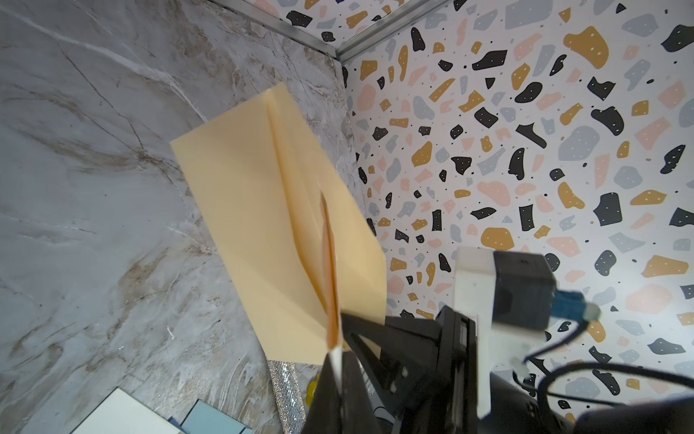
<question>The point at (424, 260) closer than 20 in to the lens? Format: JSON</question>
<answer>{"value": false}</answer>
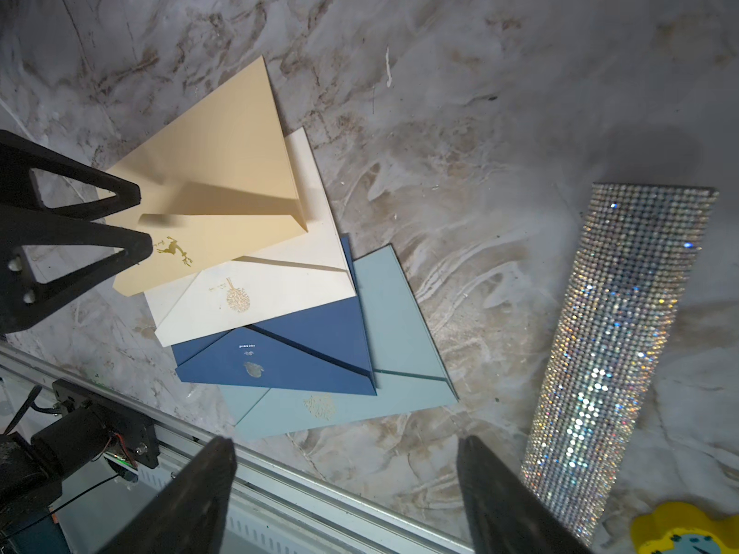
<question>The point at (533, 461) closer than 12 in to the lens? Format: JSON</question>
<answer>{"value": true}</answer>
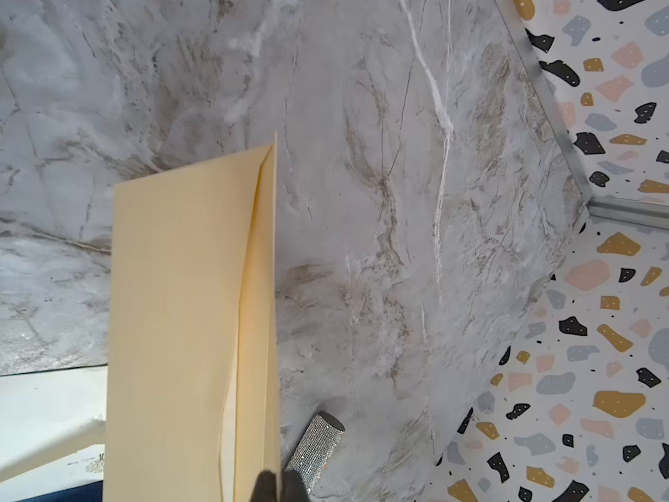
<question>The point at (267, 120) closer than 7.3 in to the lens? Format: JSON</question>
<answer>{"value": false}</answer>
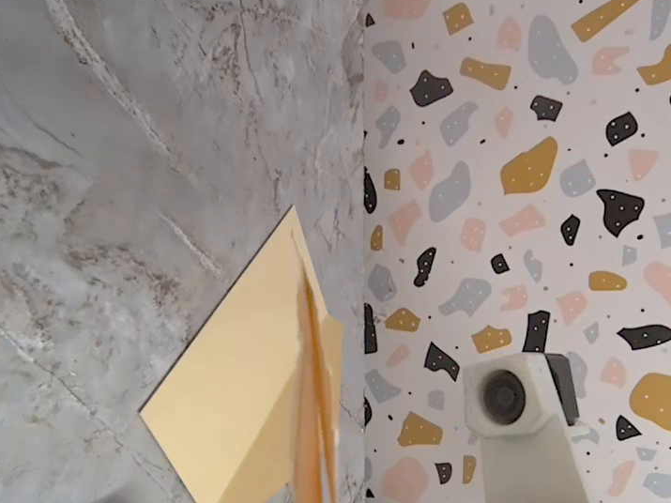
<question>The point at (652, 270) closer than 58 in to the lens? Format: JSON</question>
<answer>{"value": true}</answer>
